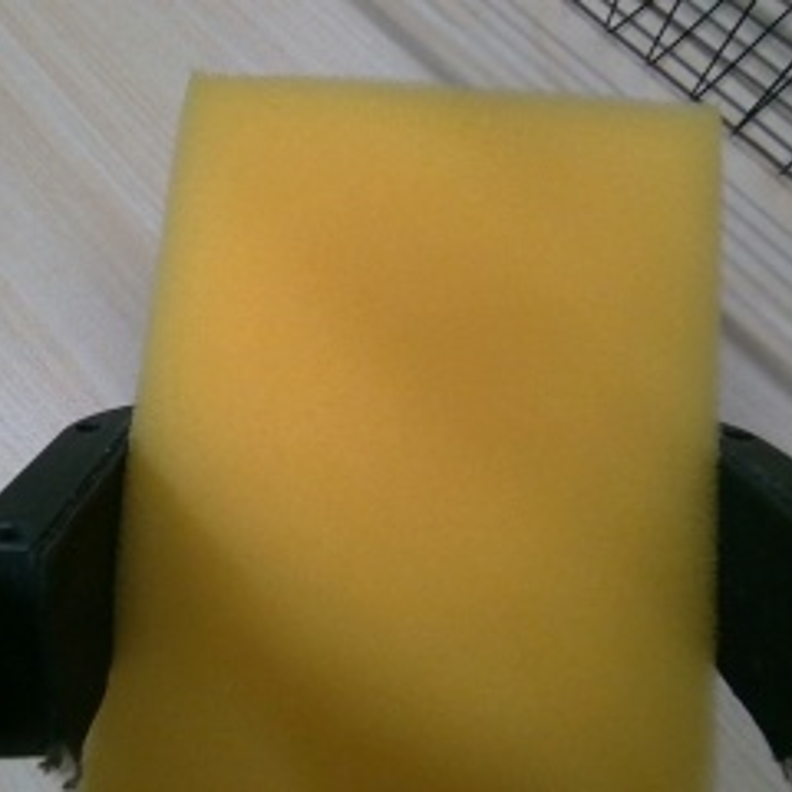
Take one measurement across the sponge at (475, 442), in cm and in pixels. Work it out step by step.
Actual span ≈ 6.8 cm
Edges: (133, 433), (714, 449)
Apparent span = √((714 - 133)² + (449 - 433)²) = 581 px
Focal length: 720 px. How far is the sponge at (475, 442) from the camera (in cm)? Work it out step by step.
Distance = focal length × actual span / apparent span = 720 × 6.8 / 581 = 8.4 cm
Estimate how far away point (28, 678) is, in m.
0.066
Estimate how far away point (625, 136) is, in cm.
8.5
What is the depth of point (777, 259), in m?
0.158
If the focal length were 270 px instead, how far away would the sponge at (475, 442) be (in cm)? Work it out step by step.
Distance = focal length × actual span / apparent span = 270 × 6.8 / 581 = 3.2 cm
